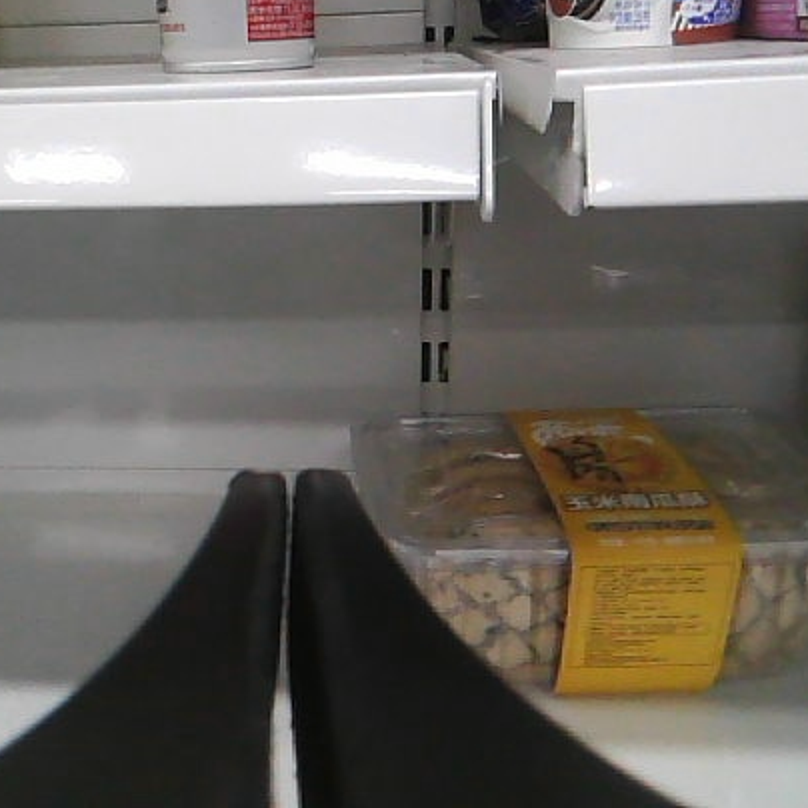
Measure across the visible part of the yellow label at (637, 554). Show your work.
Actual span ≈ 14.8 cm
Edges: (613, 411), (661, 689)
Apparent span = √((661 − 613)² + (689 − 411)²) = 282 px
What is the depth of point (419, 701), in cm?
7.1
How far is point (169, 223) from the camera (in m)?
0.634
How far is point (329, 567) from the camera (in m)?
0.092
